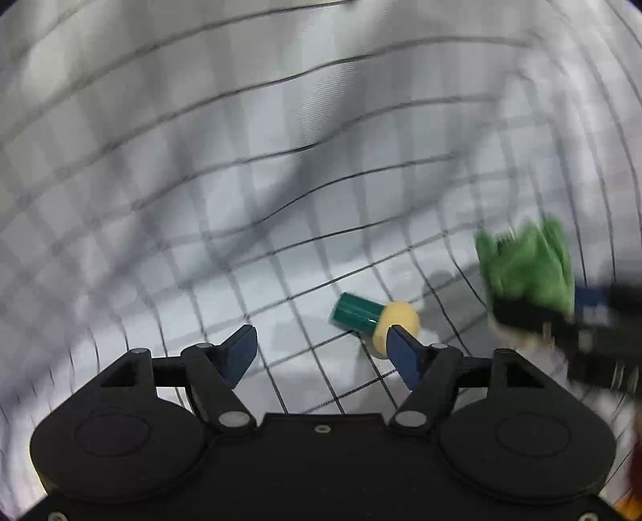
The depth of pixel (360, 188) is 212 mm.
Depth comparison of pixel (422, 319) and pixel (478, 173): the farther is pixel (478, 173).
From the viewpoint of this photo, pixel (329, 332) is 173 mm away.
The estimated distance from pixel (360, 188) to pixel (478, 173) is 103 mm.
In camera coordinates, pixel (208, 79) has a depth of 119 mm.
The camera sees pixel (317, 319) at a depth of 175 mm.
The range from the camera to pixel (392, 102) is 172 mm.
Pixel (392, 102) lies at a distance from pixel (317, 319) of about 147 mm.
